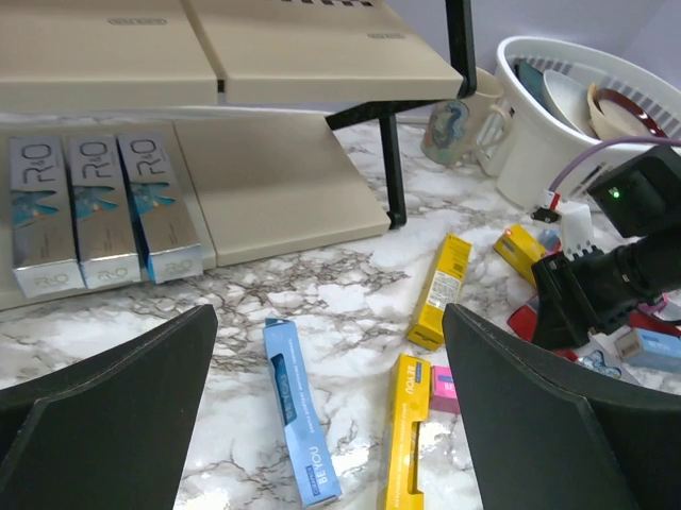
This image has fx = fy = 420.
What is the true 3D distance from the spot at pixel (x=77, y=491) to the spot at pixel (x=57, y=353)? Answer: 37 cm.
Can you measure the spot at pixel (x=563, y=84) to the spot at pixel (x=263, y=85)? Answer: 65 cm.
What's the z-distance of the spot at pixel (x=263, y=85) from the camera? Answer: 32 cm.
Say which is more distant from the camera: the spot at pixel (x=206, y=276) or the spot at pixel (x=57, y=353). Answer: The spot at pixel (x=206, y=276).
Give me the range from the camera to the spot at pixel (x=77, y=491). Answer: 7 cm.
